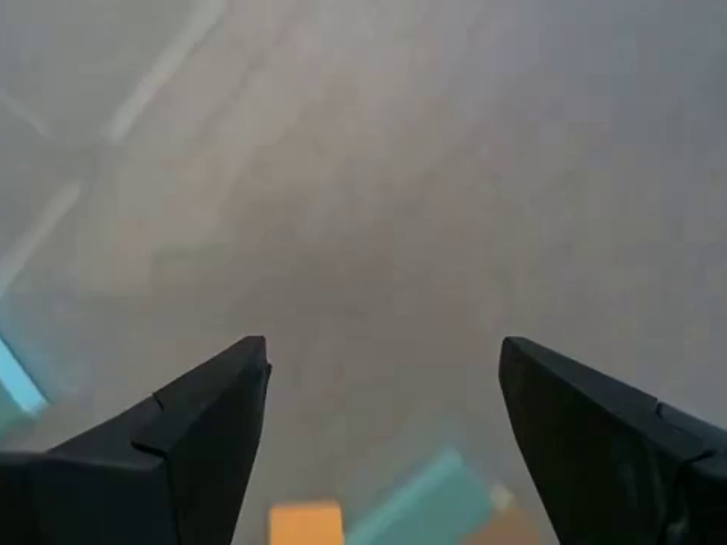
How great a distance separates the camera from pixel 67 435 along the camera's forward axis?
0.180 meters

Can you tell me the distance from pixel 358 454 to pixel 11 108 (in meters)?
0.188

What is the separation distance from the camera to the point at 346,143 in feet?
0.630

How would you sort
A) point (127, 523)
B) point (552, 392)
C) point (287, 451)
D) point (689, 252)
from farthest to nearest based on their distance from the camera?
point (689, 252), point (287, 451), point (552, 392), point (127, 523)

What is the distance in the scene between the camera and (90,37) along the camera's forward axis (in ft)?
0.550

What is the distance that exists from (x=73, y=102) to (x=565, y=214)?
19.9 cm

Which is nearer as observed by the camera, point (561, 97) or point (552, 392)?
point (552, 392)

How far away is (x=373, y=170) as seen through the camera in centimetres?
19.6

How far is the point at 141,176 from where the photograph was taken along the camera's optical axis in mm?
177

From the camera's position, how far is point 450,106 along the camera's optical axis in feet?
0.656

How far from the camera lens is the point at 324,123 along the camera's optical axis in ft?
0.622

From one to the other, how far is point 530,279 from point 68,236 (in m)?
0.186

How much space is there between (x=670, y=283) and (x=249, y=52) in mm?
207

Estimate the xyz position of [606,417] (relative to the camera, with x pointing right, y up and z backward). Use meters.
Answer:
(0.034, -0.020, -0.072)

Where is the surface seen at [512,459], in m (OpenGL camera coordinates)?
(0.066, -0.084, -0.223)

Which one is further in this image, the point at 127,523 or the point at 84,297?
the point at 84,297

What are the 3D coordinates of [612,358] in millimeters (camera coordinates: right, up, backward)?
(111, -39, -228)

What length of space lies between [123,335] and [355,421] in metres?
0.099

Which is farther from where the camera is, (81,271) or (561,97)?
(561,97)

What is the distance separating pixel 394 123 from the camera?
19.6cm

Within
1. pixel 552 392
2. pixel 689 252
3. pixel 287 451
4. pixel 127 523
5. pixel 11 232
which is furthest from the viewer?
pixel 689 252

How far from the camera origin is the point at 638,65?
21.6 centimetres

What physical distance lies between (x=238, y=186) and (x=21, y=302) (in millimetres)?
91
